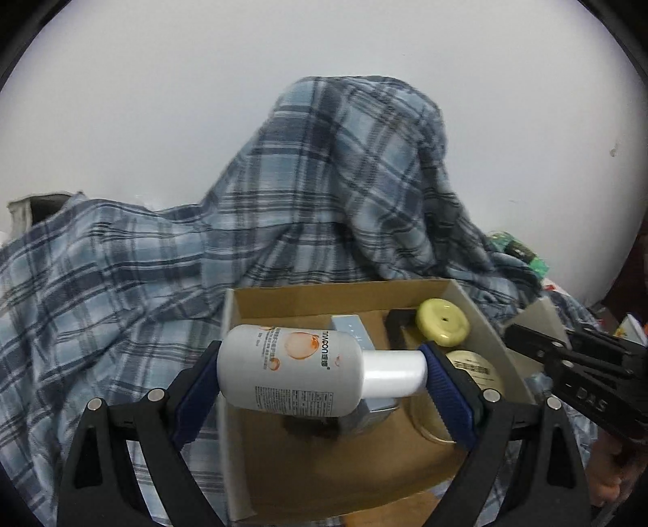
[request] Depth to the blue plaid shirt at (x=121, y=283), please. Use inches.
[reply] ~7.3 inches
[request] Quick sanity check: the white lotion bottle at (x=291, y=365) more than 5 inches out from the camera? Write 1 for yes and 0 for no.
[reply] 0
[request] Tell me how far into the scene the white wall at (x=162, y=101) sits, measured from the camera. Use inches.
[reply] ~8.1 inches
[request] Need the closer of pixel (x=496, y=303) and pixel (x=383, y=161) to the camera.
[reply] pixel (x=383, y=161)
